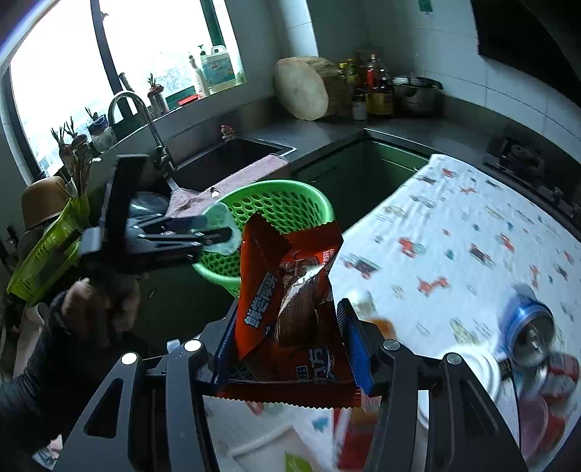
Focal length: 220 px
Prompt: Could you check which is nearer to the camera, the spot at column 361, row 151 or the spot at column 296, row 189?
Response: the spot at column 296, row 189

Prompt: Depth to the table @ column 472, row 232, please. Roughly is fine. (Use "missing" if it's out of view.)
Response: 29 cm

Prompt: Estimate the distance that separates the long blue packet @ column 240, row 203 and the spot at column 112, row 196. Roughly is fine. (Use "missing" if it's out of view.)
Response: missing

